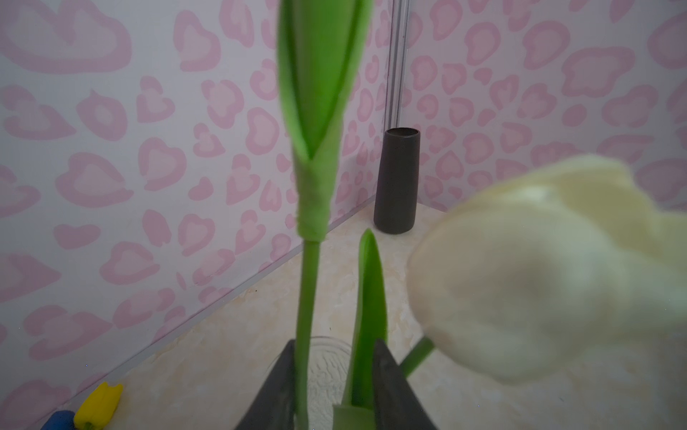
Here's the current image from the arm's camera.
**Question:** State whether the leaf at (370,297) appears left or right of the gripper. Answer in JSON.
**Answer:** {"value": "right"}

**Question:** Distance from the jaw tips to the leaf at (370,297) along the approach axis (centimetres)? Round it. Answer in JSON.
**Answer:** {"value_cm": 1}

